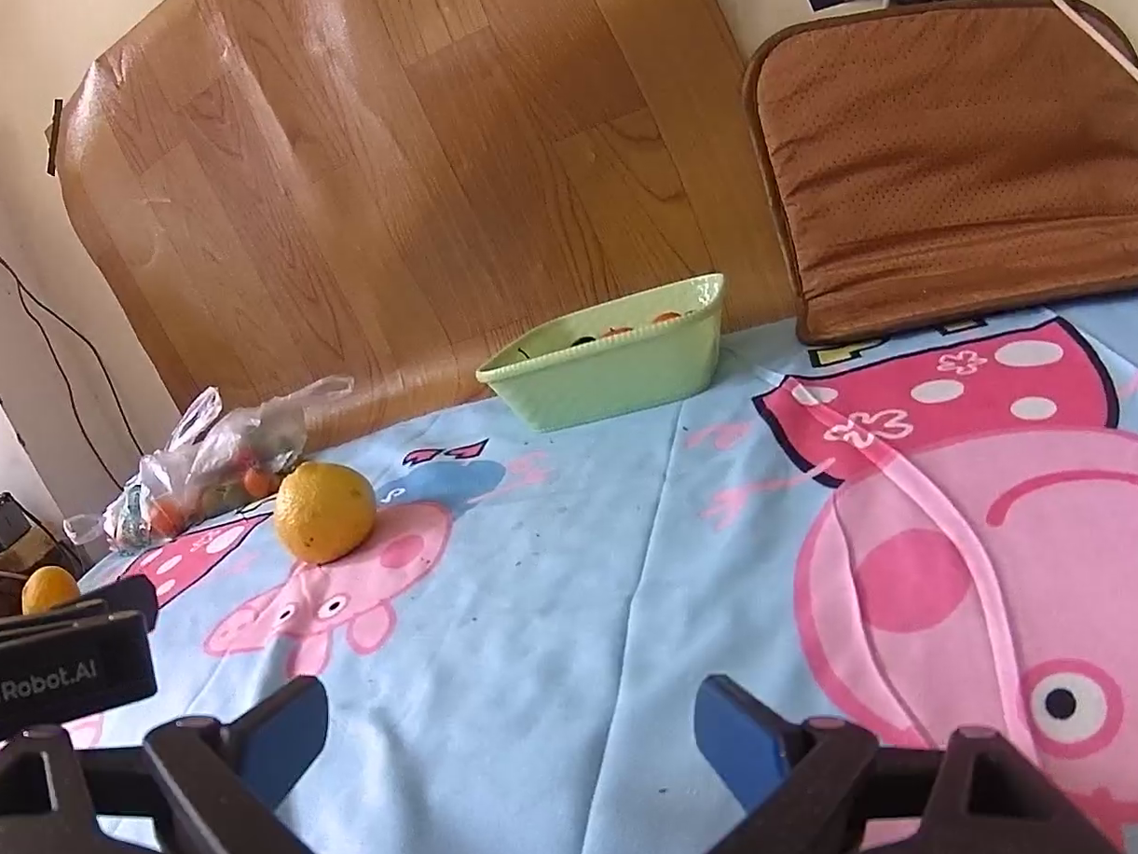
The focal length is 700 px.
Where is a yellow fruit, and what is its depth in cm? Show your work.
Pixel: (325, 502)
Edges: (273, 512), (375, 512)
Apparent span = 375 − 273 = 102 px
Physical span ≈ 6.3 cm
Depth = focal length × physical span ÷ apparent span = 700 × 6.3 ÷ 102 = 43.2 cm
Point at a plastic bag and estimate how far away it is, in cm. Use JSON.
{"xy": [190, 481], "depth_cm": 64.3}
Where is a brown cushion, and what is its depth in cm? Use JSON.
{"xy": [956, 161], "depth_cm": 40.5}
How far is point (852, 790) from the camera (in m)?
0.073
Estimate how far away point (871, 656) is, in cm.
18.5
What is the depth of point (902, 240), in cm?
45.5
